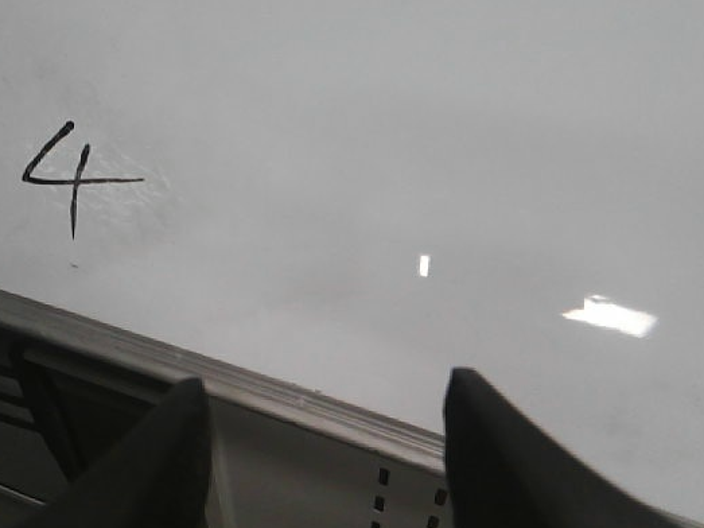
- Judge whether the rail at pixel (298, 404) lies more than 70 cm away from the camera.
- no
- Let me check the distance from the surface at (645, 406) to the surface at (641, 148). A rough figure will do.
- The distance from the surface at (645, 406) to the surface at (641, 148) is 12 cm.
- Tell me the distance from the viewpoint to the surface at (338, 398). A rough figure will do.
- Measured from the camera, the surface at (338, 398) is 34 cm away.
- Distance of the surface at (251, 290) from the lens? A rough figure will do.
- The z-distance from the camera to the surface at (251, 290) is 35 cm.
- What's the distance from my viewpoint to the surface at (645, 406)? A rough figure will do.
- The surface at (645, 406) lies at roughly 31 cm from the camera.
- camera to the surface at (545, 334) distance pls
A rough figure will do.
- In camera coordinates, the surface at (545, 334) has a depth of 32 cm.
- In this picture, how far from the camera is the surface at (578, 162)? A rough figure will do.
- The depth of the surface at (578, 162) is 31 cm.
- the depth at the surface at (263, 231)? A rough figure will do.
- From where the picture was taken, the surface at (263, 231) is about 35 cm away.
